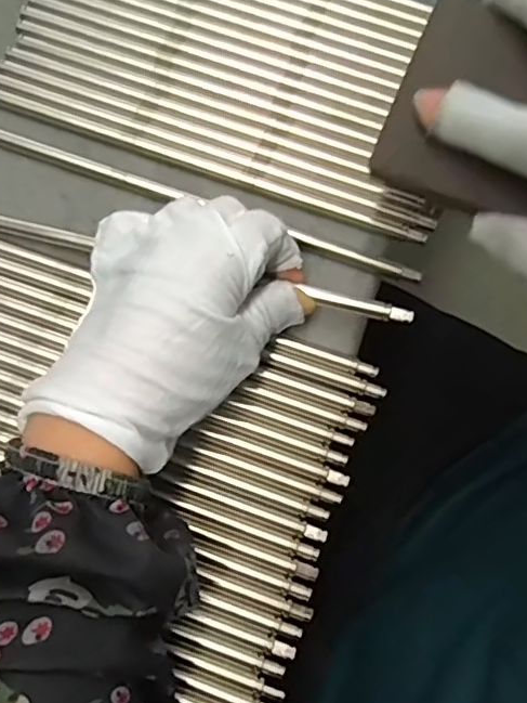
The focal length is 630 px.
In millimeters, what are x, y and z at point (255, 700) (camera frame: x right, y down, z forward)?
(-3, 140, 257)

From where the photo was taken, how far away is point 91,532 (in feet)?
0.637

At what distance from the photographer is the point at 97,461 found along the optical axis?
0.206 meters

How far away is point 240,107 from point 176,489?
18.2 centimetres

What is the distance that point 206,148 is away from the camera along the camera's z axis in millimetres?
299

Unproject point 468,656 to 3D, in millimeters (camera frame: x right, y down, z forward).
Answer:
(71, 107, 226)

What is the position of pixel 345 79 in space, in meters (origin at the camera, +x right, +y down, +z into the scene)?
(0.040, -0.134, 0.306)

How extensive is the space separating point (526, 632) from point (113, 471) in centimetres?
14.6

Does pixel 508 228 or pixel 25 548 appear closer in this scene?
pixel 25 548

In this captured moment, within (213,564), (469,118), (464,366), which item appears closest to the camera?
(469,118)

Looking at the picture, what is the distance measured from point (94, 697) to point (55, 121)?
0.249m

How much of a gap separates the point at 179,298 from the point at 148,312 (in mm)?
12

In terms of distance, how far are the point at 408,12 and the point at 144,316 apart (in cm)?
21.4

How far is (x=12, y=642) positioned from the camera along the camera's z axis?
186mm

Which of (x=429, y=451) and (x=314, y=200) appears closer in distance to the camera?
(x=314, y=200)

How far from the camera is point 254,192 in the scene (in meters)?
0.298

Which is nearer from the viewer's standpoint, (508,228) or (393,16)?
(508,228)

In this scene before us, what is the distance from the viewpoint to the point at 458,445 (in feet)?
1.399

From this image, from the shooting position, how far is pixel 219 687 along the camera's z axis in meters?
0.257

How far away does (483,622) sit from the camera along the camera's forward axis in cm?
23.9

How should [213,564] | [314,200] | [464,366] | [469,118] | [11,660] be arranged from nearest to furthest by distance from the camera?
[11,660]
[469,118]
[213,564]
[314,200]
[464,366]

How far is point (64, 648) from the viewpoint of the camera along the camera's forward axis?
0.188 m

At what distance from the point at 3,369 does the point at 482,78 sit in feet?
0.752
